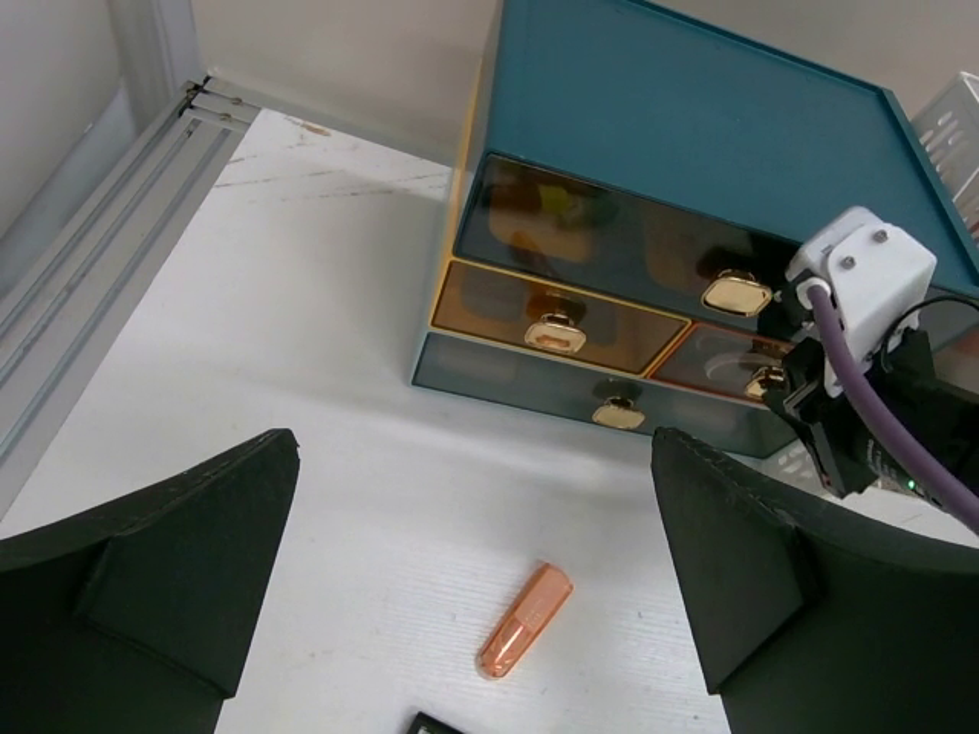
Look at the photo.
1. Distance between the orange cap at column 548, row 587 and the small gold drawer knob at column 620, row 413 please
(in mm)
Around 140 millimeters.
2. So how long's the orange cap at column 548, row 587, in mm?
85 millimeters or so.
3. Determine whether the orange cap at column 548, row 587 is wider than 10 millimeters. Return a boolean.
true
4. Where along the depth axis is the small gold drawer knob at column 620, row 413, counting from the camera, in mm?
I'd estimate 461 millimeters.
